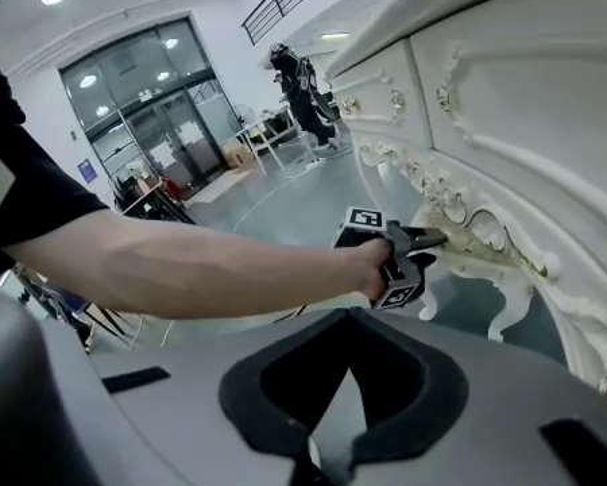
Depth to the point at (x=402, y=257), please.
28.0 cm.

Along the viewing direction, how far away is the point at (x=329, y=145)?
249.6 cm.

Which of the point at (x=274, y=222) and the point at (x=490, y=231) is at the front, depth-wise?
The point at (x=490, y=231).

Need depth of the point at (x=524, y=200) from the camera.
8.2 cm.

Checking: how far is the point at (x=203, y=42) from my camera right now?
356.8 cm.

